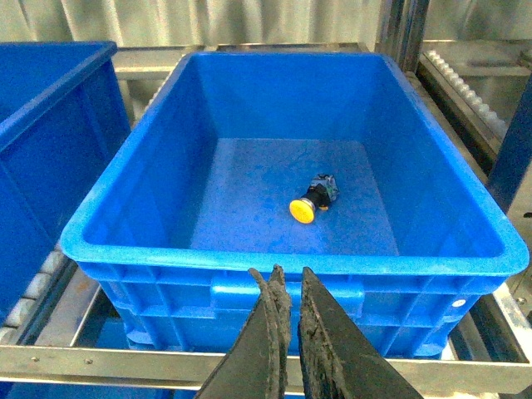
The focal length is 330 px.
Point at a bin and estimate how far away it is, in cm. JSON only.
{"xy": [150, 260], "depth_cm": 22.1}
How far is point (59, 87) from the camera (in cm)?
42.1
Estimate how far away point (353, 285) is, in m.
0.227
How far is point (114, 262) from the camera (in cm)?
22.2
